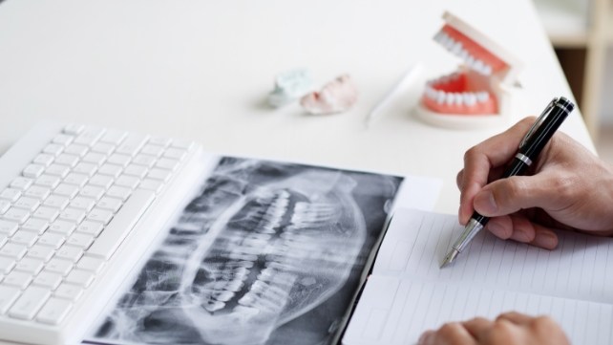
* **width of the plastic dental mold at (471, 81) in scene:** 3 inches
* **farther target (the pen clip, the plastic dental mold at (471, 81)):** The plastic dental mold
* **measured depth of the keyboard key at (121, 224):** 37 inches
* **the black pen at (518, 164) max extent:** 6 inches
